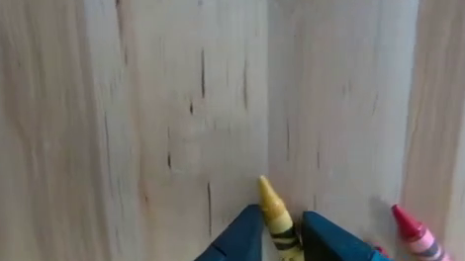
[request] A person faces the camera. To push the red crayon at <418, 239> toward the yellow crayon at <284, 248>, which way should they slide it, their right or left?
[A] right [B] left
[reply] A
[request] If the wrist camera were aimed at the red crayon at <418, 239>, which way should it pan to aim at the yellow crayon at <284, 248>, left or right?
[A] left [B] right
[reply] A
